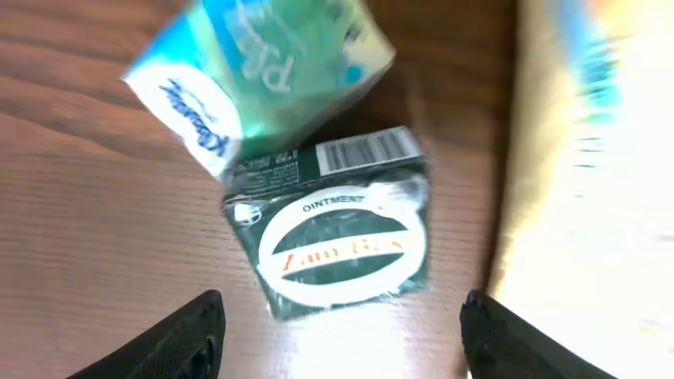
Question: Which has the larger depth value, pixel 68,228 or the barcode at 362,155?
Answer: pixel 68,228

Question: distance from camera to the ointment box at 332,237?
Answer: 125mm

Question: Verify: pixel 66,313 has smaller depth from the camera than pixel 401,103. Answer yes or no.
Answer: no

Question: What's the distance from my viewpoint to pixel 522,47?
Answer: 109mm

Question: Tell me which of pixel 27,280 and pixel 37,78 is more distant from the lens.
Answer: pixel 27,280

Question: Let me know the depth of pixel 16,66.
Answer: 134mm

Question: What's the straight distance from the barcode at 362,155 over to the ointment box at 332,237?
Answer: 32mm

